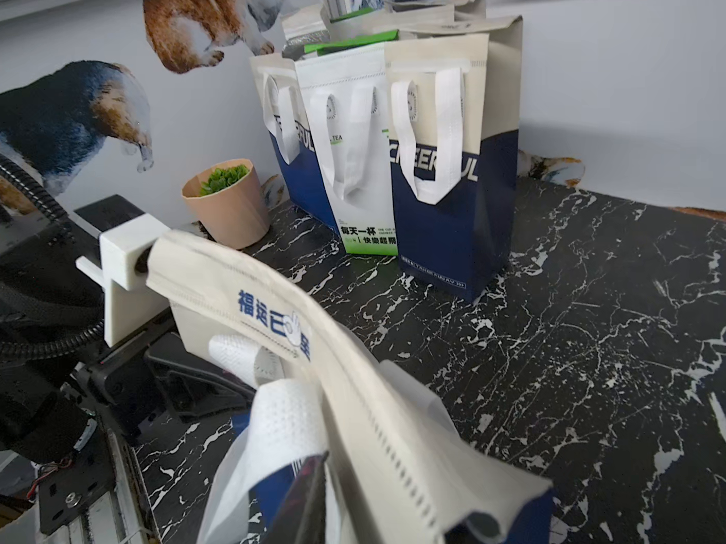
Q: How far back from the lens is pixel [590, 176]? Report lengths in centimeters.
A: 56.4 cm
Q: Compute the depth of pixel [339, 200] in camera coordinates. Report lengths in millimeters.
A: 503 mm
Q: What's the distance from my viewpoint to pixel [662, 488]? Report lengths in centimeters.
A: 26.7 cm
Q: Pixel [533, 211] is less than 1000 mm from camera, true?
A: yep
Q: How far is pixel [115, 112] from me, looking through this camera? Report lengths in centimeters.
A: 59.3 cm
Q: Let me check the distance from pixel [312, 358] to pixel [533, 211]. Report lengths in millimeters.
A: 520 mm
